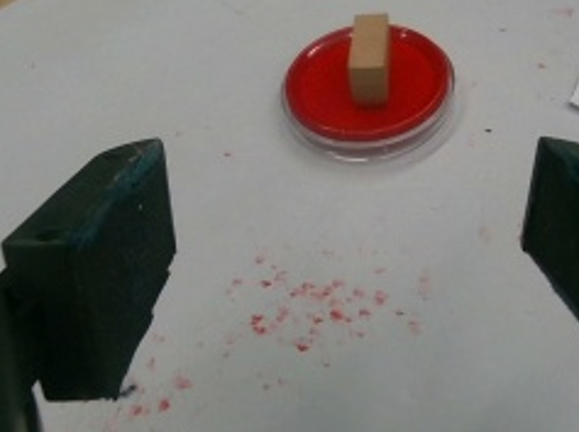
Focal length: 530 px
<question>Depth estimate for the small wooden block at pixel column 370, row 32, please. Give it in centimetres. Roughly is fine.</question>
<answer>roughly 23 centimetres</answer>
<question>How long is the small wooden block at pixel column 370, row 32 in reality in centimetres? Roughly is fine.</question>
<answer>roughly 4 centimetres</answer>
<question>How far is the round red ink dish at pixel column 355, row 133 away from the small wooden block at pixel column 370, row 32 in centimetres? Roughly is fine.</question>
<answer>roughly 4 centimetres</answer>
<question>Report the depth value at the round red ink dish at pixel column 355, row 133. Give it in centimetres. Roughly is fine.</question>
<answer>roughly 23 centimetres</answer>
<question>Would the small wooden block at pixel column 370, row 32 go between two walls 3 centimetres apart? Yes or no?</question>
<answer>yes</answer>
